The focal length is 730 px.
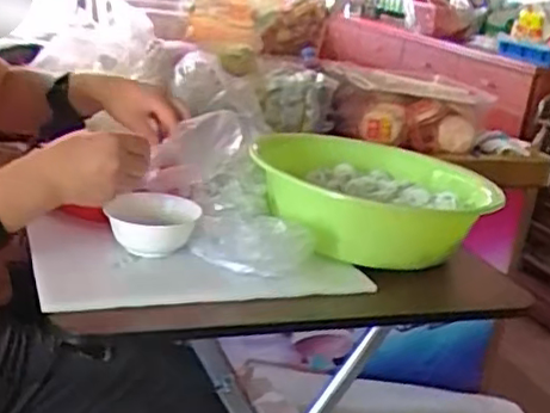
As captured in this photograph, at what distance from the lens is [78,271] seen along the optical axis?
85.7 centimetres

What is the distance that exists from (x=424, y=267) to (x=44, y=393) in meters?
0.483

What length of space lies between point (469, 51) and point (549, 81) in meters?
0.321

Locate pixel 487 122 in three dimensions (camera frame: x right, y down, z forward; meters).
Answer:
(0.736, -0.292, 2.507)

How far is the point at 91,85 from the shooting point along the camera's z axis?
103.9cm

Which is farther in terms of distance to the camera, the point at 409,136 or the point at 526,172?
the point at 526,172

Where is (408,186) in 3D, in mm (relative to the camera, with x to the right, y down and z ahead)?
(197, -29, 1070)

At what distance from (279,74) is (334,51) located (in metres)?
0.733

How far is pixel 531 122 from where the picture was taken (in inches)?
102.37

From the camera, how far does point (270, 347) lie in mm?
1487

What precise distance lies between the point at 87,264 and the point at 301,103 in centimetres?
71.1

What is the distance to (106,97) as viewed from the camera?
102.9cm

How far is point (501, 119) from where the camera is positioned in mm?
2576

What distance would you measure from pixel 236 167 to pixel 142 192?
133 mm

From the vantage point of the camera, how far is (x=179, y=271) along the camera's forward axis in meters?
0.869

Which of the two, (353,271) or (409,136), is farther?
(409,136)

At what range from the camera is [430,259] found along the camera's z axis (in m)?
0.945

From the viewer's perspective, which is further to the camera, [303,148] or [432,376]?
[432,376]

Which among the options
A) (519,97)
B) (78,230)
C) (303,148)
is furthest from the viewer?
(519,97)

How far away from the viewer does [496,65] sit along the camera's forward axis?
266.8cm

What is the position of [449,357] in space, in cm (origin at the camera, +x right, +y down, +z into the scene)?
(37.7, 32.7, 156.7)

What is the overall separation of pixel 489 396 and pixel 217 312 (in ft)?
3.397

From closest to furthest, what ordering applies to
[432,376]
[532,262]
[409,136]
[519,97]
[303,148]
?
1. [303,148]
2. [409,136]
3. [432,376]
4. [532,262]
5. [519,97]
